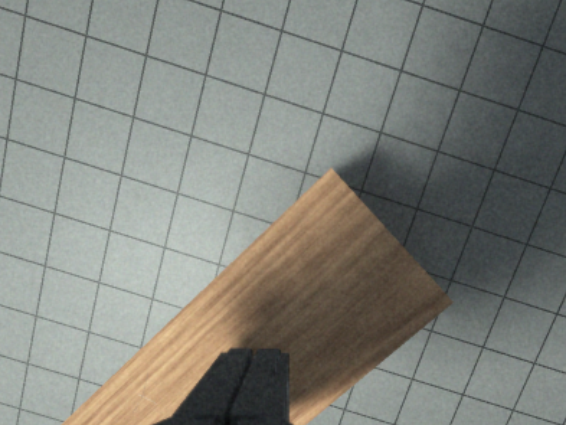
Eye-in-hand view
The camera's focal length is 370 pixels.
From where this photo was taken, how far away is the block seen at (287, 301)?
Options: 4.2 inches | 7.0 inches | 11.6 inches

4.2 inches

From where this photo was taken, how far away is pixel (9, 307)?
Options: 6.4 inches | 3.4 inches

6.4 inches

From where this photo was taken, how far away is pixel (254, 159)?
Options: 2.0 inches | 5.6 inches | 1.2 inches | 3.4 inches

5.6 inches

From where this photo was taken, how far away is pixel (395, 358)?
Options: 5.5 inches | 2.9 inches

5.5 inches

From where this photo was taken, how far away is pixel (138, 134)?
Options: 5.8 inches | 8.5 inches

5.8 inches

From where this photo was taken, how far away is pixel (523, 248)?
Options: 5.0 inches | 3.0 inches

5.0 inches

